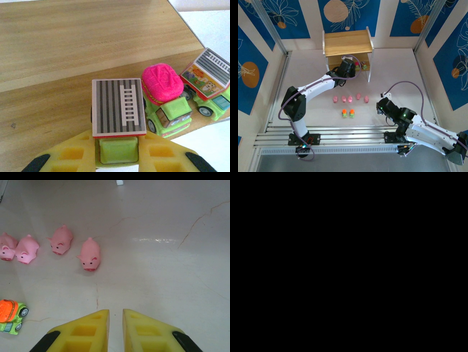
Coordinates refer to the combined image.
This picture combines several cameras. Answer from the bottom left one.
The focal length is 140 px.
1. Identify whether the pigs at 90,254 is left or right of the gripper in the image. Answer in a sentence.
Pretty sure it's left.
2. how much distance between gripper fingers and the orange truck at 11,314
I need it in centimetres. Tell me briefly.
About 18.3 cm.
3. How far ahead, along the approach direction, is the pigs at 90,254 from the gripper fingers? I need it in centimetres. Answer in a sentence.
I'd say 12.2 cm.
